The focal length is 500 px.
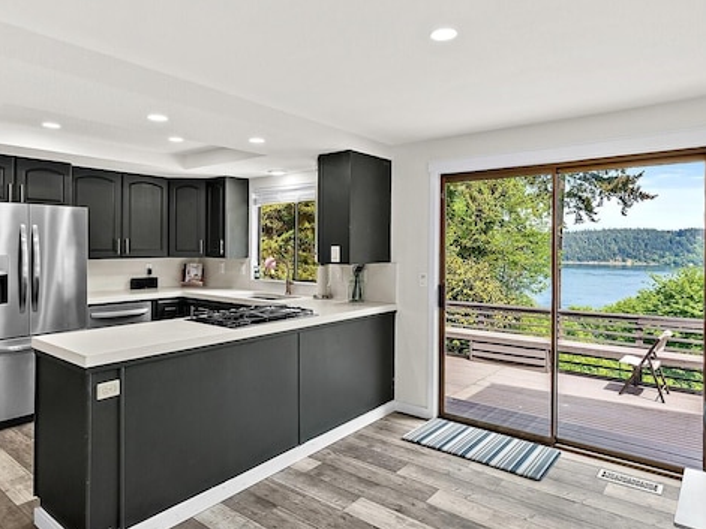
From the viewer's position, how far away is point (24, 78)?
2.30m

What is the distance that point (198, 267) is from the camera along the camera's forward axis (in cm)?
610

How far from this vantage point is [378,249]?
14.4ft

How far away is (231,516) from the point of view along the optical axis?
2.72 metres

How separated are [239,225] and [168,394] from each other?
3.24m

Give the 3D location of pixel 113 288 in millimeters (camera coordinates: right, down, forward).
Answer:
(-2638, 261, 5392)

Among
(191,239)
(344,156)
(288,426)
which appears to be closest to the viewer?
(288,426)

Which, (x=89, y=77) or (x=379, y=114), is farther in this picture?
(x=379, y=114)

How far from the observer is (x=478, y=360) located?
14.6ft

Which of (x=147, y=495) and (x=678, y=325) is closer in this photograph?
(x=147, y=495)

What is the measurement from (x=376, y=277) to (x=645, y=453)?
7.93 feet

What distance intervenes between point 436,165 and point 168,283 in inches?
143

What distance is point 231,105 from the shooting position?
2983 millimetres

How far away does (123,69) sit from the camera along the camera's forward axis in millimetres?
2424

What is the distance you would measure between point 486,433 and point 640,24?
300cm

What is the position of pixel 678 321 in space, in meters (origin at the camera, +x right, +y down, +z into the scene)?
(2.20, 0.38, 3.41)

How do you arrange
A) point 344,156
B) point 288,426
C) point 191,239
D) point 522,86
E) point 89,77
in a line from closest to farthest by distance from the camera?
point 89,77, point 522,86, point 288,426, point 344,156, point 191,239

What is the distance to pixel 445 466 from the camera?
338 cm

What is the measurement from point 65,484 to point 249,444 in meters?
1.01

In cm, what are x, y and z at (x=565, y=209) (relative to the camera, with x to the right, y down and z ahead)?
(157, -41, 369)

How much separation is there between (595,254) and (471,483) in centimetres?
182

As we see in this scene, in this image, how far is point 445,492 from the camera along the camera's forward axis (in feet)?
9.92

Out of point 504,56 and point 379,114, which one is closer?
point 504,56
